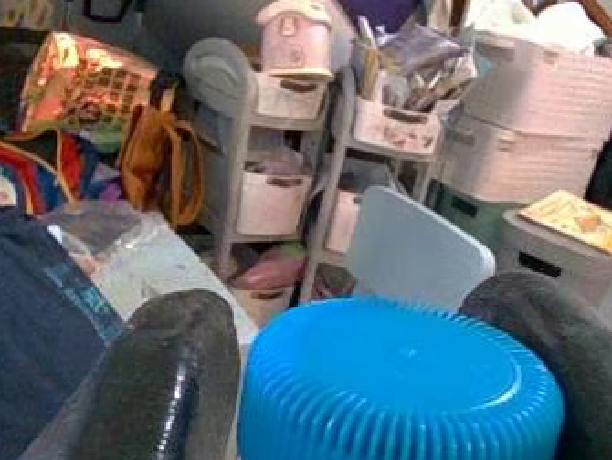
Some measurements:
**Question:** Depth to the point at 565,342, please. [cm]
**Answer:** Somewhere near 7.9 centimeters.

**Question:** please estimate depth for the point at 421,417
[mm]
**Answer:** The point at 421,417 sits about 66 millimeters away.

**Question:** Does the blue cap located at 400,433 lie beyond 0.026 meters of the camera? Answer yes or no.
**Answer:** yes

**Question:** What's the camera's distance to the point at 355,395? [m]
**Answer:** Roughly 0.070 meters.

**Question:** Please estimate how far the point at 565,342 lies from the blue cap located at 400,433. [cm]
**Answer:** 2.5 centimeters

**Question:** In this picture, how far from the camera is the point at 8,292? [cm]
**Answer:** It's roughly 61.0 centimeters from the lens.

